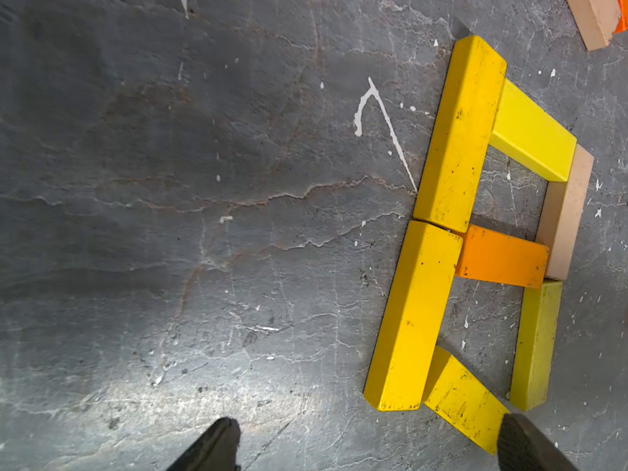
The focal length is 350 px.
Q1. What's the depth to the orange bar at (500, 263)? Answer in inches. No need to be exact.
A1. Around 8 in.

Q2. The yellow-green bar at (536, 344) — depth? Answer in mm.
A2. 225 mm from the camera.

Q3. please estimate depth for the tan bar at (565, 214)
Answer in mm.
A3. The depth is 222 mm.

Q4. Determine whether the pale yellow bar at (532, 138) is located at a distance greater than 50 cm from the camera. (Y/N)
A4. N.

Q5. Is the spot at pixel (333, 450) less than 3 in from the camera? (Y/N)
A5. N.

